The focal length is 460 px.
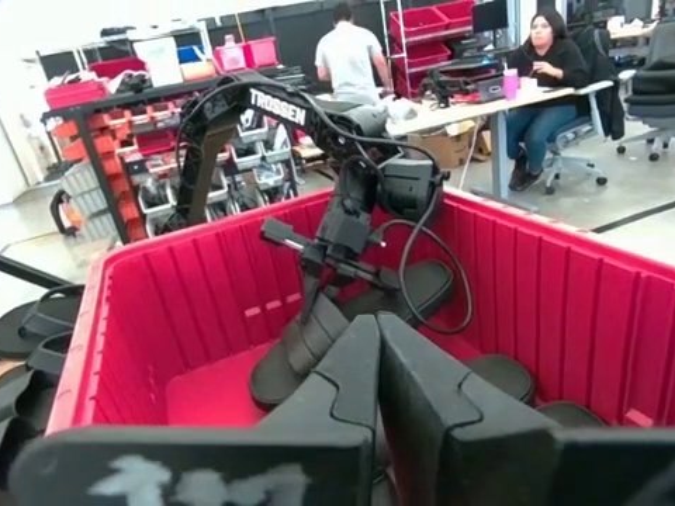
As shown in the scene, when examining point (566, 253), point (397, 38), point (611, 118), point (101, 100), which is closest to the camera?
point (566, 253)

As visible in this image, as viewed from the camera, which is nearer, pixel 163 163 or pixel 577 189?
pixel 163 163

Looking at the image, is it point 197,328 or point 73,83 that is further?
point 73,83

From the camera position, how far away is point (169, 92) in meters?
2.208

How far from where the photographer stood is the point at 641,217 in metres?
2.749

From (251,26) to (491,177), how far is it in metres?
2.894

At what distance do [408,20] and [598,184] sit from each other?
266.4 cm

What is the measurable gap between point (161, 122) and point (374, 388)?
248.1cm

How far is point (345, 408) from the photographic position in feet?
0.200

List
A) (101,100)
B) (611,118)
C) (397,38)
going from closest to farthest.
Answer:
(101,100) → (611,118) → (397,38)

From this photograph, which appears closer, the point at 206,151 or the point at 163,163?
the point at 206,151

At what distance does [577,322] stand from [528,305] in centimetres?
6.2

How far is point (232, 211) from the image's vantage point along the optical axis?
8.315 feet

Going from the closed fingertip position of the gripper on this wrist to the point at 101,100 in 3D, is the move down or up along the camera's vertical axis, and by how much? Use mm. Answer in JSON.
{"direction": "up", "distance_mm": 811}

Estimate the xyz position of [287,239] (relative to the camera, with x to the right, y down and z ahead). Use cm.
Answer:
(-6.0, -1.6, 54.5)

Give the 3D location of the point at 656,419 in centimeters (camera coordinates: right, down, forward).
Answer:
(23.4, 12.3, 33.2)

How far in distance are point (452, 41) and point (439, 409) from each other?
5432 mm

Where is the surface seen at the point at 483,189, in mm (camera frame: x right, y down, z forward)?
(1118, -491, 3491)

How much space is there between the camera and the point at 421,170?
20.42 inches

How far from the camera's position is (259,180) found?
2.472 meters

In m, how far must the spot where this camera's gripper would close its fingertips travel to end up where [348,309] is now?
0.455

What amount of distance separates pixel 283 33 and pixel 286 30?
0.041 meters

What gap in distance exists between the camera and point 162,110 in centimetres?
226.4

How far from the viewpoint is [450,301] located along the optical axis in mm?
565

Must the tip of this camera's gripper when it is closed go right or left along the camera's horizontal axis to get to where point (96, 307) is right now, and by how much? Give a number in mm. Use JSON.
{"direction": "left", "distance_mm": 221}

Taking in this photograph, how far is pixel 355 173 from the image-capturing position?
1.804 feet

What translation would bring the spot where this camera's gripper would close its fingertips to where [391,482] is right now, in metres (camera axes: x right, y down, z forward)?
(0.038, 0.177, 0.274)
